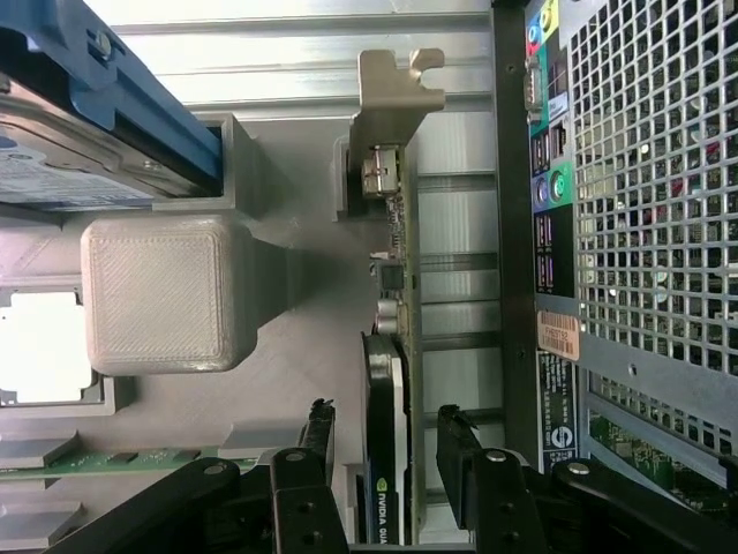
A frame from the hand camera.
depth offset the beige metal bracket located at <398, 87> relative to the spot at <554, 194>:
-9.0 centimeters
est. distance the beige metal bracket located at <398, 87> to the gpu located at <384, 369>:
8.6 centimeters
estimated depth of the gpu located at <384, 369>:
14.8 centimeters
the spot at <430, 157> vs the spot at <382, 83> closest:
the spot at <382, 83>
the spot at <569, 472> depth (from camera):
9.7 centimeters
